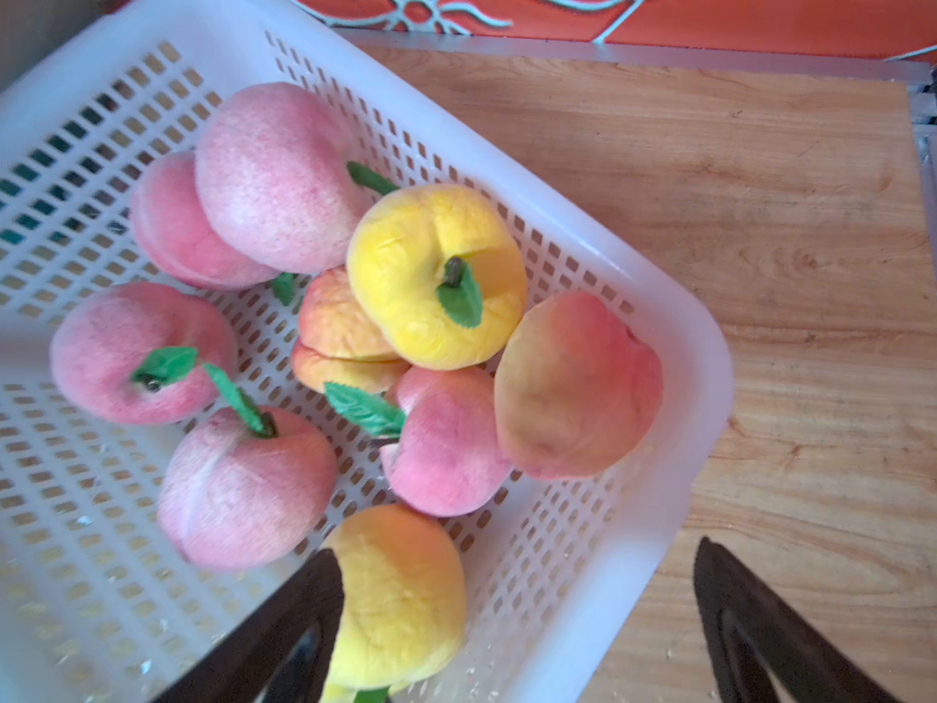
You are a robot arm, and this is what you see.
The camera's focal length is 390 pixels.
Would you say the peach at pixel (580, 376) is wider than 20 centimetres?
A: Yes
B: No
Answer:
B: No
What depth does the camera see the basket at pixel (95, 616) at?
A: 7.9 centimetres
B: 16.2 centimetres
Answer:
B: 16.2 centimetres
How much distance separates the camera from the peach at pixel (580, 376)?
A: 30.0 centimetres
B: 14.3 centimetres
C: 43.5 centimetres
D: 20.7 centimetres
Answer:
B: 14.3 centimetres
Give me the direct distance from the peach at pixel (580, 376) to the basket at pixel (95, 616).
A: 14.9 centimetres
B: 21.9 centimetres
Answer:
B: 21.9 centimetres
